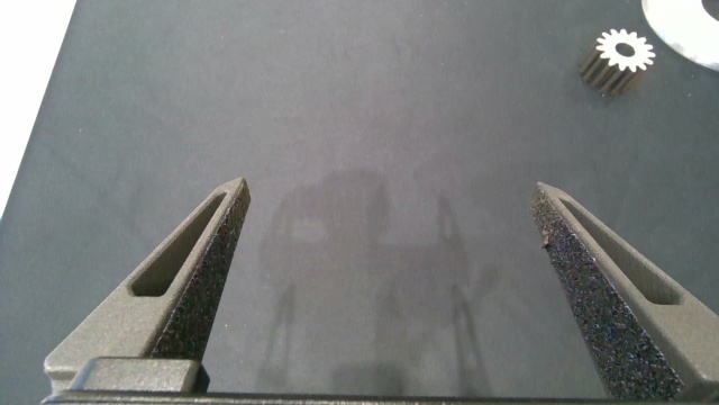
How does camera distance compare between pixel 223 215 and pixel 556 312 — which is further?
pixel 556 312

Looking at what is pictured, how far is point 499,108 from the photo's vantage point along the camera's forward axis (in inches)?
11.08

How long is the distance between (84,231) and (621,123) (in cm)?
39.5

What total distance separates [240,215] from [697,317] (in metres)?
0.117

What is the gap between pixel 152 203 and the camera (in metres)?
0.252

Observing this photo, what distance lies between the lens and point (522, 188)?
0.839ft

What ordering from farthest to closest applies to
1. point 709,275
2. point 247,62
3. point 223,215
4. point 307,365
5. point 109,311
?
1. point 247,62
2. point 709,275
3. point 307,365
4. point 223,215
5. point 109,311

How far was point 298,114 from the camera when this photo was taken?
0.279 meters

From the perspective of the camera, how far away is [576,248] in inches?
3.78

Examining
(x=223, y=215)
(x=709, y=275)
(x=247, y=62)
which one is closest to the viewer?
(x=223, y=215)

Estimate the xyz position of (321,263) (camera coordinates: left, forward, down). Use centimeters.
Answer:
(2.4, 23.6, 4.0)

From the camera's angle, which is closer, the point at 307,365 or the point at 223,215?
the point at 223,215

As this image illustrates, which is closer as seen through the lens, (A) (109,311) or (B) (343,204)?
(A) (109,311)

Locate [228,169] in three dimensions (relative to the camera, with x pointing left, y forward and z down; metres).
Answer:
(0.094, 0.262, -0.024)

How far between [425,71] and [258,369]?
0.247m

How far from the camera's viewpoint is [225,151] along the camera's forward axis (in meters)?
0.267

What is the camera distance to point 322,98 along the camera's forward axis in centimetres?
28.5

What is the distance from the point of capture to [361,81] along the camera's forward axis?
0.957 feet

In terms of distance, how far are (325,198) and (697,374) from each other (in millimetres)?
209

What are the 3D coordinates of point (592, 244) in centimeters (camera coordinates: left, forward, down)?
(-5.9, 9.2, 1.1)

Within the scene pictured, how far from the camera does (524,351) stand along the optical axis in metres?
0.215

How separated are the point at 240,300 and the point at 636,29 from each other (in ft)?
1.259

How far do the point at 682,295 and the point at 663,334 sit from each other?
0.016m
